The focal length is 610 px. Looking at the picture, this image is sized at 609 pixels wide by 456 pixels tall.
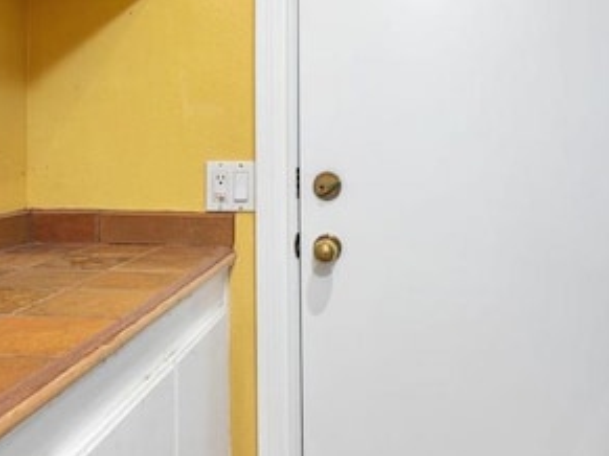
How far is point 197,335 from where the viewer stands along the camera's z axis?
4.08ft

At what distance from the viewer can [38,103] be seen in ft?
4.92

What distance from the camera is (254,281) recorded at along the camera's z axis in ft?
4.75

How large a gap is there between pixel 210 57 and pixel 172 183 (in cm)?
30

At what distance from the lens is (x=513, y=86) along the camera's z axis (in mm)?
1286

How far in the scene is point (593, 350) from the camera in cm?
134

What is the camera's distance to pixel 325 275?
1412 millimetres

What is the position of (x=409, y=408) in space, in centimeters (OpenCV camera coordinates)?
(24, 39, 142)

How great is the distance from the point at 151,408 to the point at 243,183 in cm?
56

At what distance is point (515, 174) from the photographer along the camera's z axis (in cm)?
131

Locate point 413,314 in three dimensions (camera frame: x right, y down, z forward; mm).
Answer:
(249, 188, 1388)

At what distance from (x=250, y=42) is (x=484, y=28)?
53 centimetres

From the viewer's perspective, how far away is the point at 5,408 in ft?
2.10

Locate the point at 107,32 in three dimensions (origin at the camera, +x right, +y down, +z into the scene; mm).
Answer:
(-449, -459, 1442)

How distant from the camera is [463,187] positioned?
4.38ft

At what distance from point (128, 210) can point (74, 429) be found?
2.41ft

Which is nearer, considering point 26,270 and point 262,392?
point 26,270

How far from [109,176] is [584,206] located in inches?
42.7

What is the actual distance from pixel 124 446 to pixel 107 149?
765mm

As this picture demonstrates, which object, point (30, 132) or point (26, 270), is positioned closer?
point (26, 270)
